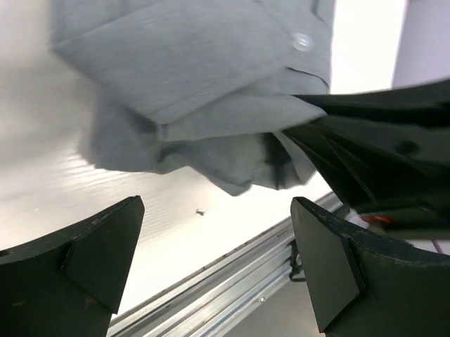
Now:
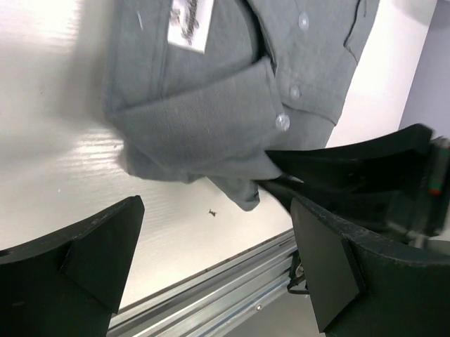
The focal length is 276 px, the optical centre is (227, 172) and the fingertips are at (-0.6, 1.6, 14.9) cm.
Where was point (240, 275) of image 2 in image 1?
[240, 269]
